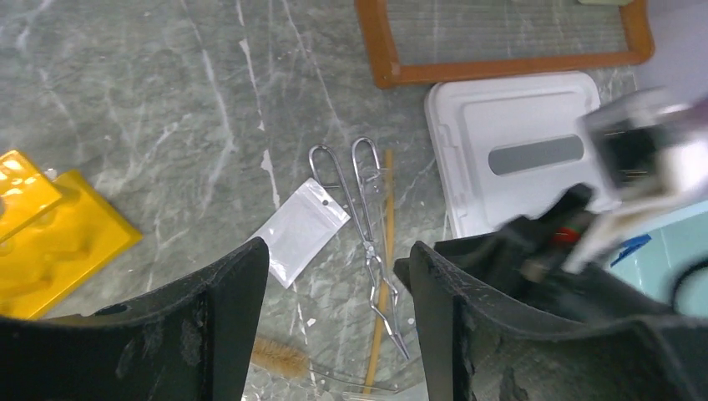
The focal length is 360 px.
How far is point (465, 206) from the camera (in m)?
0.417
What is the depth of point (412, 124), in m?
0.420
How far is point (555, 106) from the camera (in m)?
0.484
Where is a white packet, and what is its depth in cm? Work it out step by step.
Position in the image: (303, 225)
Edges: (276, 210), (318, 252)
Apparent size = sqrt((318 - 276)**2 + (252 - 210)**2) = 59 px
Real size ~ 5.9 cm
Distance = focal length * real size / apparent size = 360 * 5.9 / 59 = 36.0 cm
